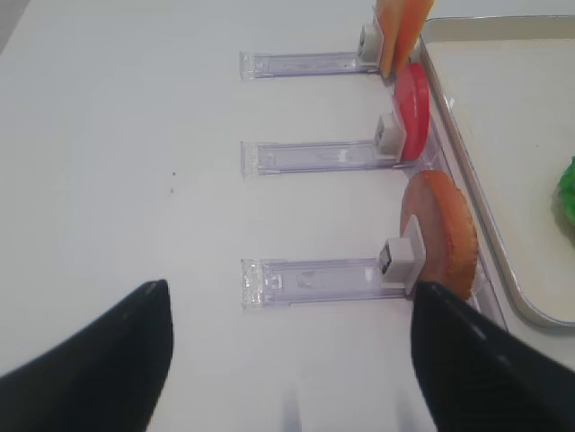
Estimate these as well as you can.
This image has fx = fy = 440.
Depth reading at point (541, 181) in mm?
401mm.
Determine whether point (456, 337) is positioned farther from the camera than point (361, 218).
No.
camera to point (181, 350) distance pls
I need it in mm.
314mm.
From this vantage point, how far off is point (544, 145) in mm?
426mm.
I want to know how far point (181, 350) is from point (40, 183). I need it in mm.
210mm.
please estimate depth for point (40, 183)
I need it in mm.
401mm.
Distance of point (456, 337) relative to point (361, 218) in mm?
289mm.
